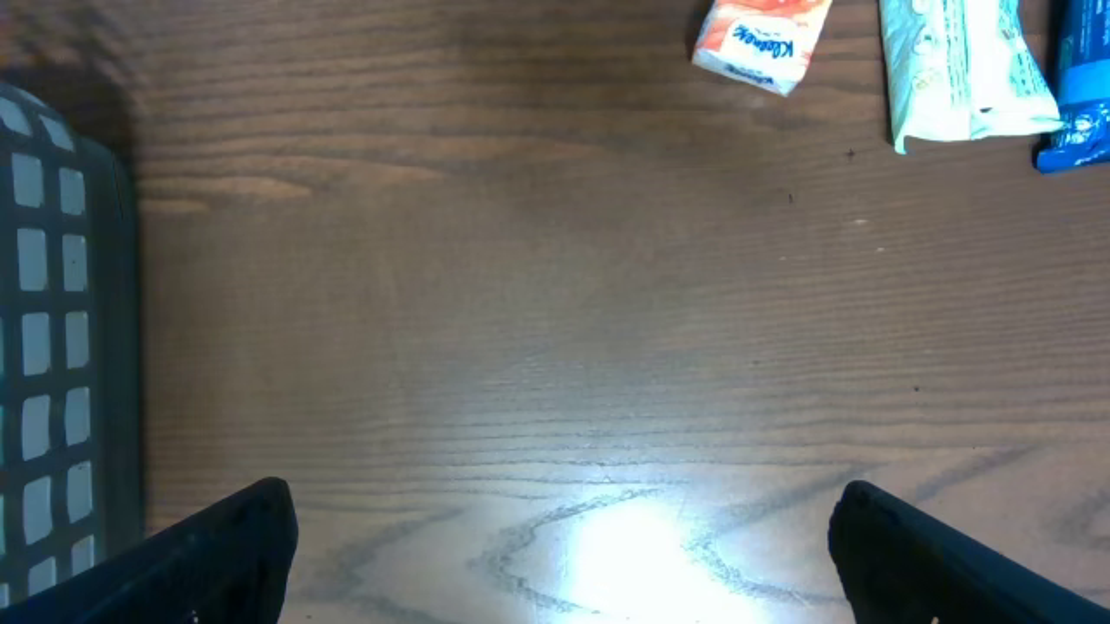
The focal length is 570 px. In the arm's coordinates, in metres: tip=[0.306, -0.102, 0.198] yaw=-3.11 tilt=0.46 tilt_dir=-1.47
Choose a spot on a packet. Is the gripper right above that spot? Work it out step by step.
Packet: at (968, 87)
Going straight down, the gripper lands at: (572, 376)
Gap right in the picture ~ 0.191 m
Gap up in the picture ~ 0.145 m
Picture right, in the arm's axes = (cos(yaw), sin(yaw)) = (cos(-3.11), sin(-3.11)) = (-1.000, -0.032)
Picture up, in the arm's axes = (-sin(yaw), cos(yaw)) = (0.032, -1.000)
Move = gap right * picture right + gap up * picture up = 0.191 * (-1.000, -0.032) + 0.145 * (0.032, -1.000) = (-0.186, -0.151) m
Goal = tip + move = (0.306, -0.102) + (-0.186, -0.151) = (0.120, -0.253) m
Length of the move = sqrt((-0.186)**2 + (-0.151)**2) = 0.240 m
Lined up (within 0.02 m)? 0.240 >= 0.02, so no
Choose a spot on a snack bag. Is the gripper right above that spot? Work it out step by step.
Snack bag: at (760, 33)
Going straight down, the gripper lands at: (572, 376)
Gap right in the picture ~ 0.088 m
Gap up in the picture ~ 0.167 m
Picture right, in the arm's axes = (cos(yaw), sin(yaw)) = (cos(-3.11), sin(-3.11)) = (-1.000, -0.032)
Picture up, in the arm's axes = (-sin(yaw), cos(yaw)) = (0.032, -1.000)
Move = gap right * picture right + gap up * picture up = 0.088 * (-1.000, -0.032) + 0.167 * (0.032, -1.000) = (-0.083, -0.170) m
Goal = tip + move = (0.306, -0.102) + (-0.083, -0.170) = (0.223, -0.272) m
Length of the move = sqrt((-0.083)**2 + (-0.170)**2) = 0.189 m
Lined up (within 0.02 m)? 0.189 >= 0.02, so no
